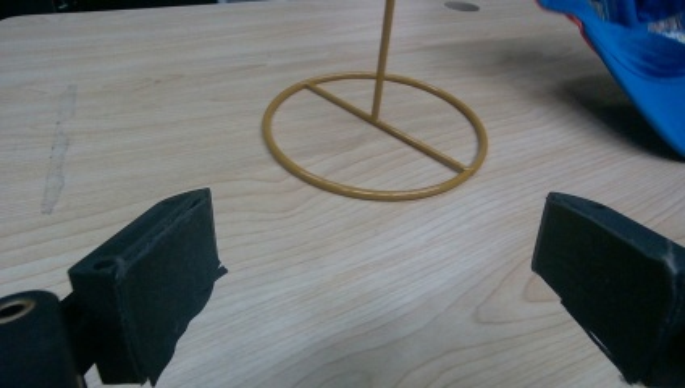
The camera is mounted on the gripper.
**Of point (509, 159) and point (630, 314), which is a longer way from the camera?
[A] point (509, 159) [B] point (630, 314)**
A

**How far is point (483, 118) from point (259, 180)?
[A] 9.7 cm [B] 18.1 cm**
B

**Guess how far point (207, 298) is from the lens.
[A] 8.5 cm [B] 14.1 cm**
A

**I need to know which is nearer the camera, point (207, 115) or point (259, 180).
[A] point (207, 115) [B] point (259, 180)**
B

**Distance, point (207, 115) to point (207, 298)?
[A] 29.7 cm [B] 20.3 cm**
B

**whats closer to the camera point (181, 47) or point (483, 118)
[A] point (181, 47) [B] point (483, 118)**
B

